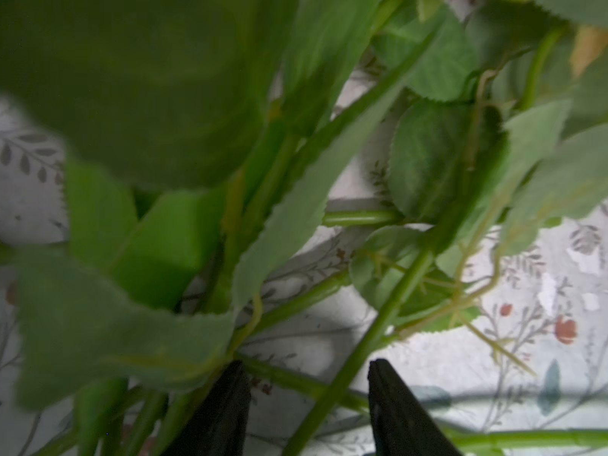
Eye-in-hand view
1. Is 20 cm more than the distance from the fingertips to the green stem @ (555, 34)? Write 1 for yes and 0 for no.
1
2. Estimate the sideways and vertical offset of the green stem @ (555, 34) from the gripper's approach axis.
right by 7.5 cm, up by 10.2 cm
